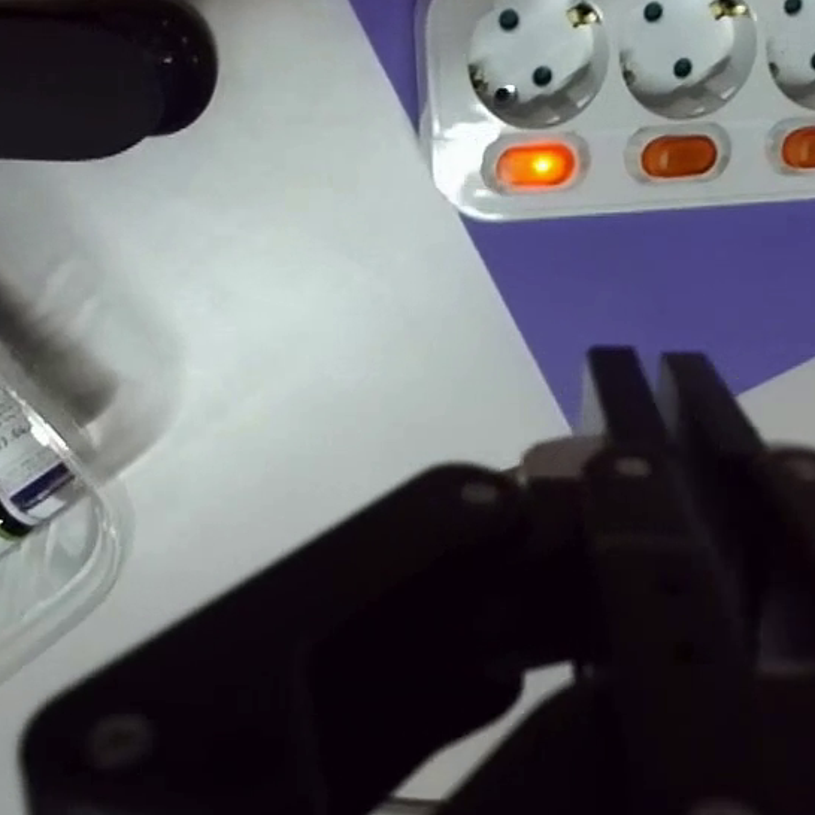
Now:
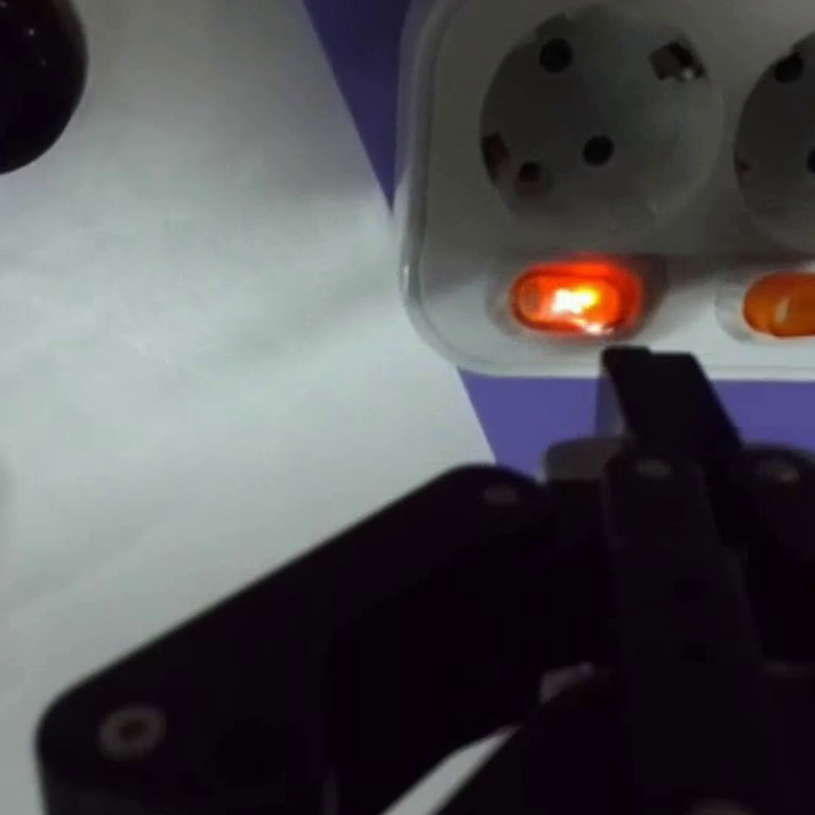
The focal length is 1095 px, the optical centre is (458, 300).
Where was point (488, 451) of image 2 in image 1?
[497, 294]
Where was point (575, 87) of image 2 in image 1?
[523, 37]
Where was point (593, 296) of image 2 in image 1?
[547, 163]
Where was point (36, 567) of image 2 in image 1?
[204, 403]
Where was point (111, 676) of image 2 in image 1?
on the gripper
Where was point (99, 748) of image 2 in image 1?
on the gripper
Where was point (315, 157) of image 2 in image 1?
[365, 103]
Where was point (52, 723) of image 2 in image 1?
on the gripper
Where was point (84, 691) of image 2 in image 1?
on the gripper
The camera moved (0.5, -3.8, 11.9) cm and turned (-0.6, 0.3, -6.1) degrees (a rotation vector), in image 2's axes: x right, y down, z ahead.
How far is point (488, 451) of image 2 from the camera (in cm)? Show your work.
Match in image 1: (497, 294)
Lens distortion: small
With the camera's turn undone = (497, 294) rotated by (0.6, -0.3, 6.1) degrees = (492, 286)
Parallax in y = 286 - 451 = -165 px
Pixels from centre = 286 - 300 = -14 px
Depth = (focal length * move down - pixels from centre * move ahead) / parallax = (1095 * (-3.8) - (-14) * 11.9) / (-165) = (-4161 - (-166.6)) / (-165) = -3994.4 / (-165) = 24.2 cm
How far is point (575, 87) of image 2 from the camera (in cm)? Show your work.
Match in image 1: (523, 37)
Lens distortion: small
With the camera's turn undone = (523, 37) rotated by (0.6, -0.3, 6.1) degrees = (546, 33)
Parallax in y = 33 - 87 = -54 px
Pixels from centre = 33 - 300 = -267 px
Depth = (focal length * move down - pixels from centre * move ahead) / parallax = (1095 * (-3.8) - (-267) * 11.9) / (-54) = (-4161 - (-3177.3)) / (-54) = -983.7 / (-54) = 18.2 cm
